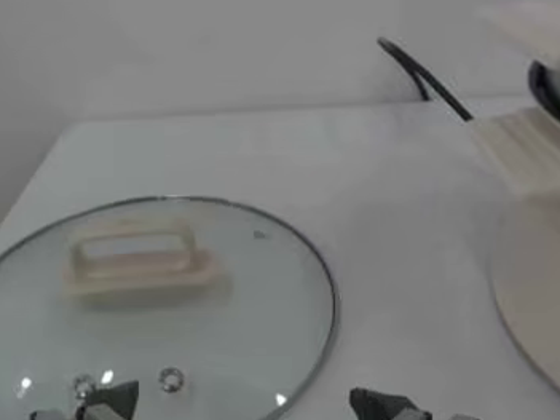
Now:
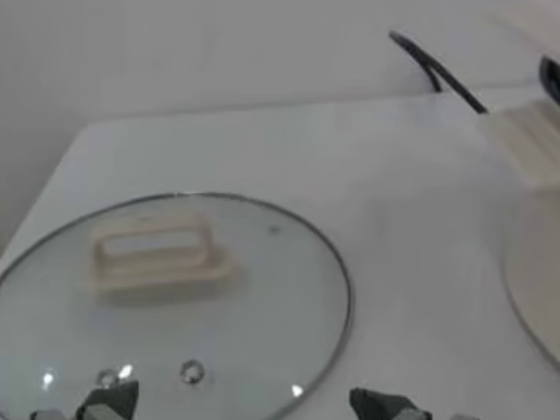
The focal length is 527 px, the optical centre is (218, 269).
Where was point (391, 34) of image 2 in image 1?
[380, 40]
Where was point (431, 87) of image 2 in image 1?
[418, 94]
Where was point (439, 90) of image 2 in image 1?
[426, 97]
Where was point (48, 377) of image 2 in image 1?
[26, 382]
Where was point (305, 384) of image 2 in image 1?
[289, 392]
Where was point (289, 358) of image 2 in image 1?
[274, 366]
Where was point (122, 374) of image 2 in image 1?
[103, 379]
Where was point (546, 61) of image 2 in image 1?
[536, 66]
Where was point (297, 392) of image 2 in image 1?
[281, 400]
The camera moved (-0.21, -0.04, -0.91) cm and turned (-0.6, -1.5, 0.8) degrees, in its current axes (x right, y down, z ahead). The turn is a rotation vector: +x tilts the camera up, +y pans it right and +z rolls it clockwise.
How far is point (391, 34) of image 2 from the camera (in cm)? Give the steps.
In image 1: (380, 40)
Lens distortion: small
With the camera's turn undone = (380, 40) rotated by (0.6, 1.5, -0.8) degrees = (393, 29)
Shift in y = 29 - 34 = -5 px, too small to triangulate
Depth ≈ 60.7 cm
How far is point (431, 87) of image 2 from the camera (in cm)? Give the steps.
In image 1: (418, 94)
Lens distortion: small
With the camera's turn undone = (418, 94) rotated by (0.6, 1.5, -0.8) degrees = (432, 83)
Shift in y = 83 - 87 = -4 px, too small to triangulate
Depth ≈ 64.5 cm
